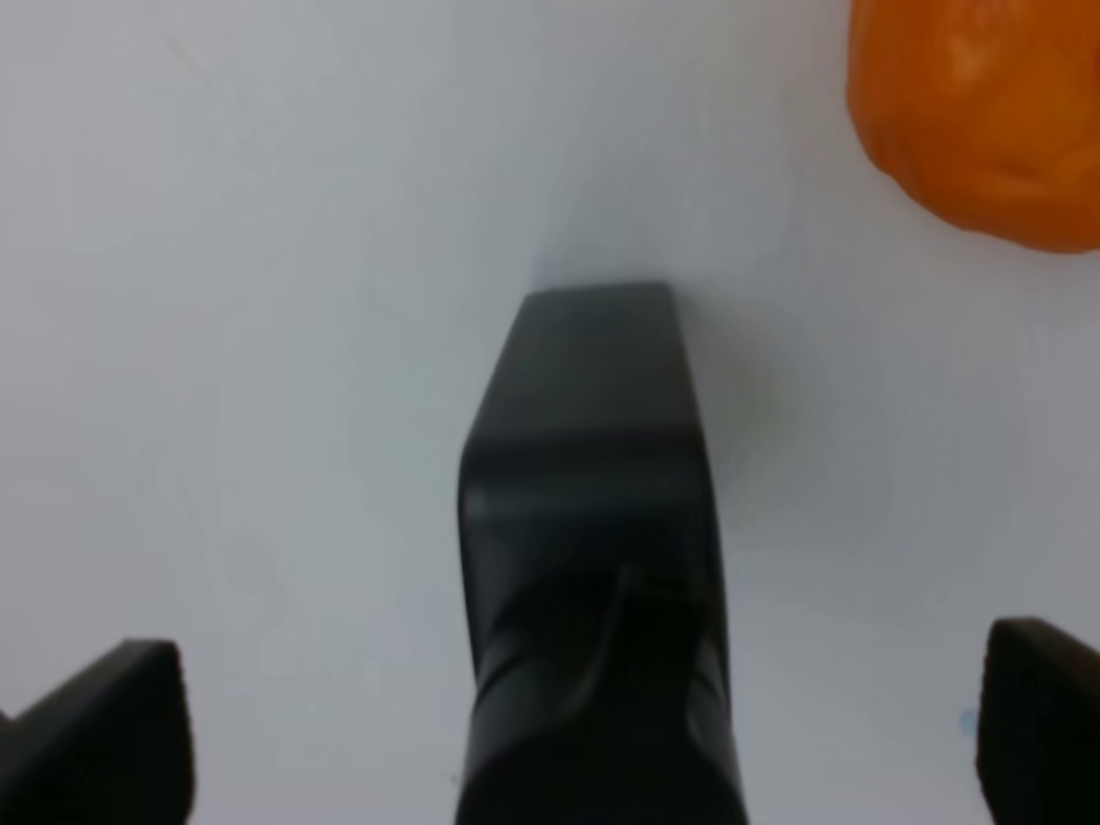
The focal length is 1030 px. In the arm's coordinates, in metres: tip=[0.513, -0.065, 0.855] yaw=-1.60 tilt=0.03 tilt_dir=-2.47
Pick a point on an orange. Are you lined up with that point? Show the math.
Orange: at (989, 121)
Where the gripper would land: (588, 685)
Error right in the image: about 0.066 m
Error up in the image: about 0.053 m
Image right, in the arm's axes = (cos(yaw), sin(yaw)) = (cos(-1.60), sin(-1.60)) = (-0.029, -1.000)
Image up, in the arm's axes = (-sin(yaw), cos(yaw)) = (1.000, -0.029)
Move = error right * image right + error up * image up = 0.066 * (-0.029, -1.000) + 0.053 * (1.000, -0.029) = (0.051, -0.068) m
New position = tip + move = (0.513, -0.065) + (0.051, -0.068) = (0.564, -0.133) m
Distance to move = sqrt(0.051^2 + (-0.068)^2) = 0.085 m
Lined up (within 0.02 m)? 0.085 >= 0.02, so no
